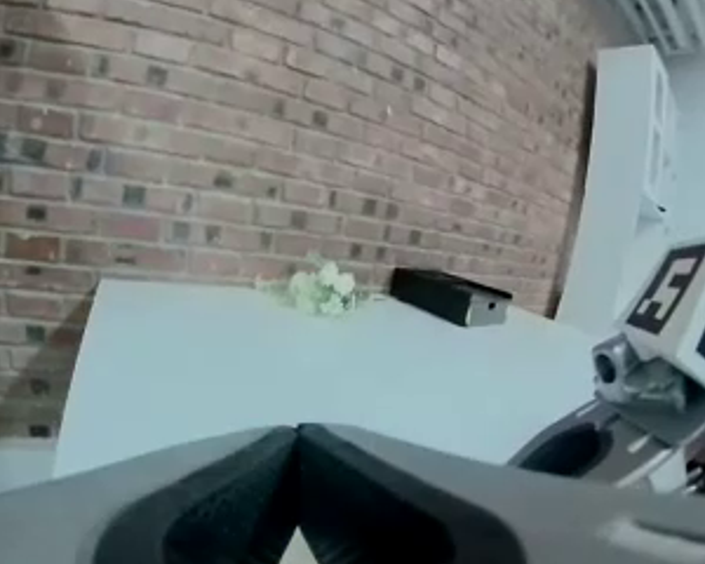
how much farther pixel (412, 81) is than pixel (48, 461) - 285mm.
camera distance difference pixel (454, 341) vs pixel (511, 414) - 260mm.
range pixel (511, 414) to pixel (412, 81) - 827mm.
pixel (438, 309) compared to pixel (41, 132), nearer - Pixel (41, 132).
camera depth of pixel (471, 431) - 388mm.
